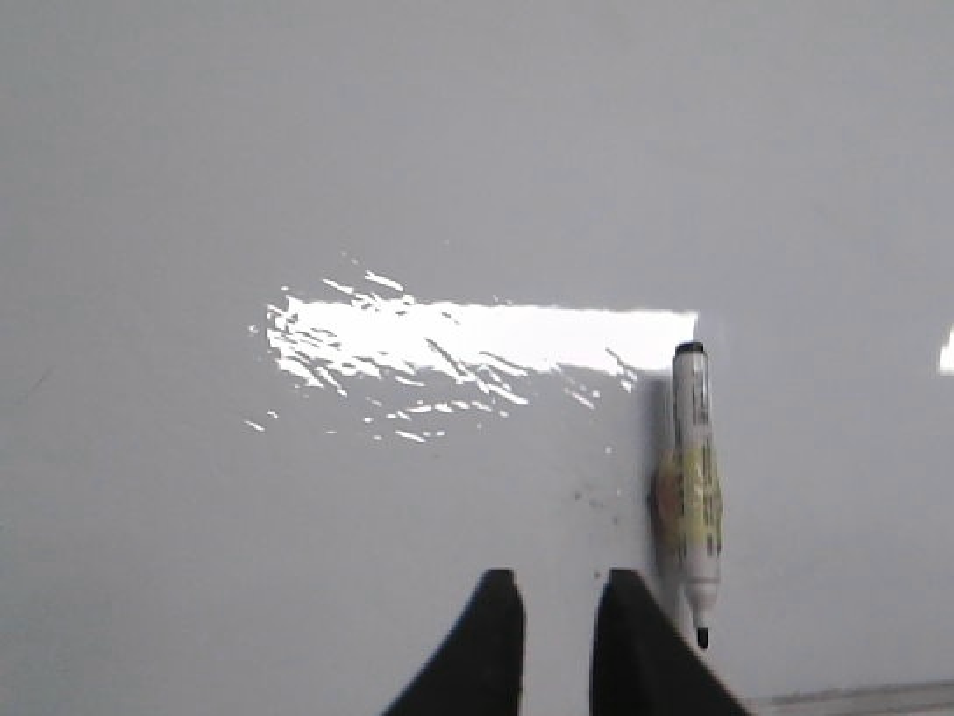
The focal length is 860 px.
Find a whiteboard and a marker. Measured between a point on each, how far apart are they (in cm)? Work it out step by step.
Whiteboard: at (258, 197), depth ~ 35.2 cm
Marker: at (698, 490), depth ~ 34.9 cm
Gap across the image ~ 21.4 cm
Depth gap = 35.2 - 34.9 = 0.3 cm
Straight-line distance = sqrt(gap across the image**2 + depth gap**2) = sqrt(21.4**2 + 0.3**2) = 21.4 cm
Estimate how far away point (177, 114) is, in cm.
35.2
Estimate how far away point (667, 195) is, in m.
0.428
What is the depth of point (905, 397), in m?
0.440
